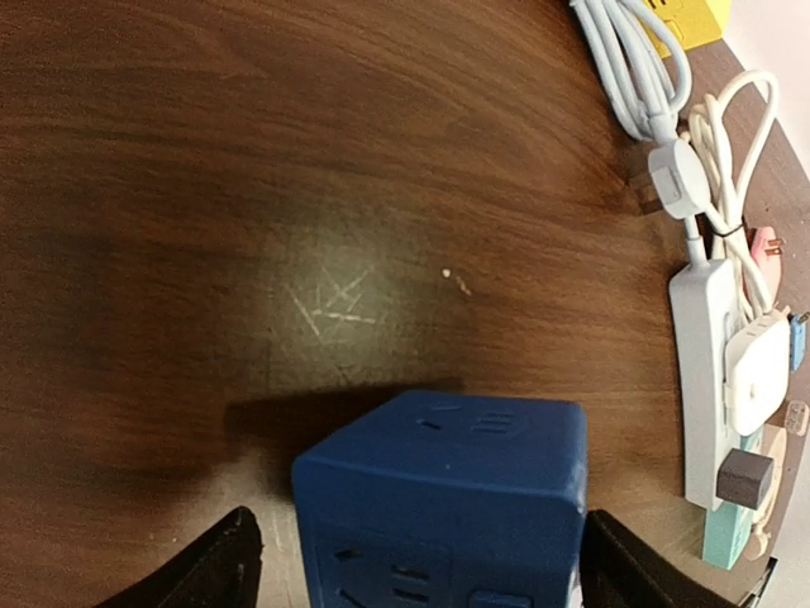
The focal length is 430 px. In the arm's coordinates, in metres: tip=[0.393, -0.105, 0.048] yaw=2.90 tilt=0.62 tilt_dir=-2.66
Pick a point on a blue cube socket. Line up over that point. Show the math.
Blue cube socket: pixel (443, 500)
Spot straight below the gripper: (420, 537)
Gap right in the picture ≈ -0.005 m (measured in the arm's xy plane; from this camera angle, the point appears right of the landing spot)
Gap up in the picture ≈ 0.019 m
Picture right, in the arm's axes = (cos(yaw), sin(yaw)) = (cos(2.90), sin(2.90)) = (-0.971, 0.239)
Picture up, in the arm's axes = (-sin(yaw), cos(yaw)) = (-0.239, -0.971)
Move = gap right * picture right + gap up * picture up = -0.005 * (-0.971, 0.239) + 0.019 * (-0.239, -0.971) = (0.000, -0.020) m
Target = tip + move = (0.393, -0.105) + (0.000, -0.020) = (0.393, -0.125) m
Distance to move = sqrt(0.000^2 + (-0.020)^2) = 0.02000 m
Lined up to begin with (within 0.02 m)? 0.02000 >= 0.02, so no
